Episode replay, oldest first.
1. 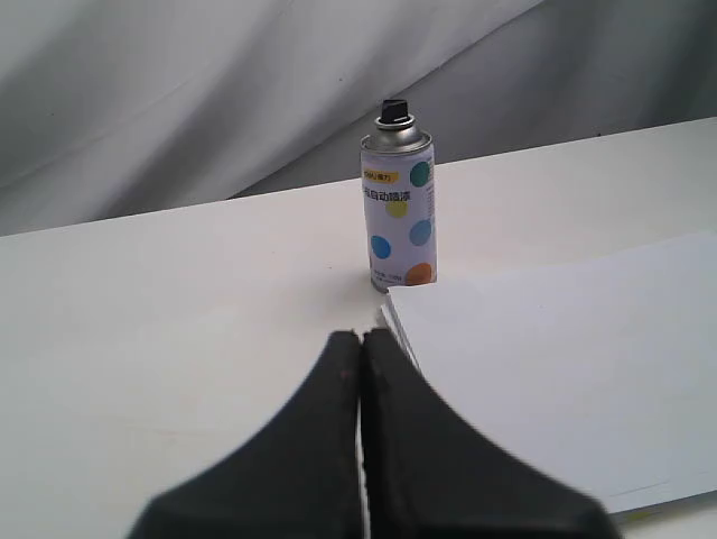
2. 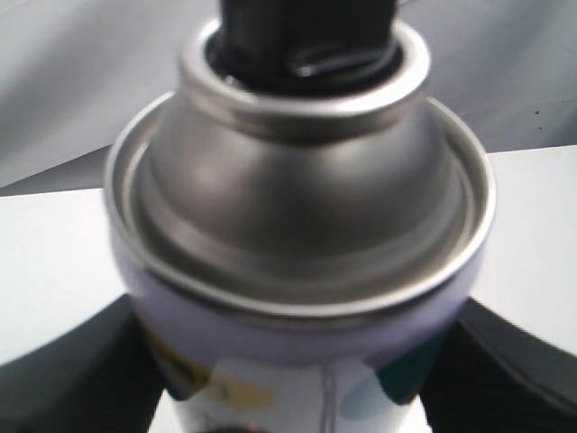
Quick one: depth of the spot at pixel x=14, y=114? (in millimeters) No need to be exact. around 567 millimeters
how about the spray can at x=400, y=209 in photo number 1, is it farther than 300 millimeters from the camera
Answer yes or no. yes
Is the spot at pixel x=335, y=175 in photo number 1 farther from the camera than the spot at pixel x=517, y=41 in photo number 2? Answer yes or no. yes
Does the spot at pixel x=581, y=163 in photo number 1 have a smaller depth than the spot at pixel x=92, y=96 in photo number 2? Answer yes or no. no
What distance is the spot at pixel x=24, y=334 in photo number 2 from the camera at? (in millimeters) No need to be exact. around 259 millimeters
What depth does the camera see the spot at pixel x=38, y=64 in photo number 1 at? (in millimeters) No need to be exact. around 814 millimeters
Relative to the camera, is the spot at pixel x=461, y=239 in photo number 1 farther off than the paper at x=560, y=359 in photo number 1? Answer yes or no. yes
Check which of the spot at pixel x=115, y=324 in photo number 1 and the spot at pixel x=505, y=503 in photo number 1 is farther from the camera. the spot at pixel x=115, y=324 in photo number 1
